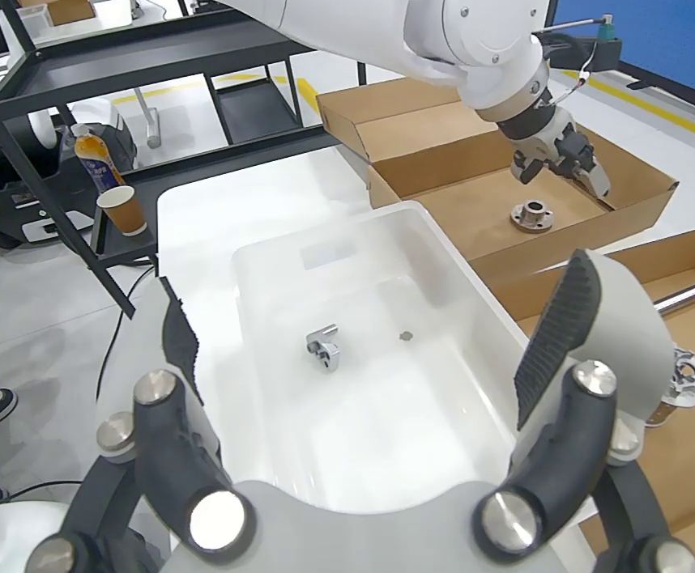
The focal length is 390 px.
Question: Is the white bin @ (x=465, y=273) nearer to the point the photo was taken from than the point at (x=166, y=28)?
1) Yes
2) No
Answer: 1

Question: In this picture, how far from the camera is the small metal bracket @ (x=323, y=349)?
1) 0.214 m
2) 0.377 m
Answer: 2

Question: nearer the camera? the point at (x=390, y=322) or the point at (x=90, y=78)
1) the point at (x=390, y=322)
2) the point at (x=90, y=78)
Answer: 1

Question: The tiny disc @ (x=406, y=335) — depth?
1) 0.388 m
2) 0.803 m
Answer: 1

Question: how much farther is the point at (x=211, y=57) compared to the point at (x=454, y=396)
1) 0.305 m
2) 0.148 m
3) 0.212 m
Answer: 1

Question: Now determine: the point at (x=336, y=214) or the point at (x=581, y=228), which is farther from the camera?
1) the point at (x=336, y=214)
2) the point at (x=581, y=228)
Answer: 1

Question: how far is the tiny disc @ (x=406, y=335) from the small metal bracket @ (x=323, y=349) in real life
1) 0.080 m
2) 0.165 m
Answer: 1

